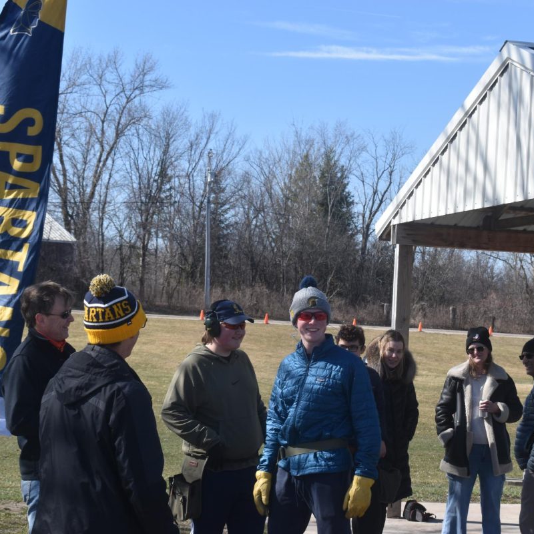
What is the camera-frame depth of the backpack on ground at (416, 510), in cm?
820.3
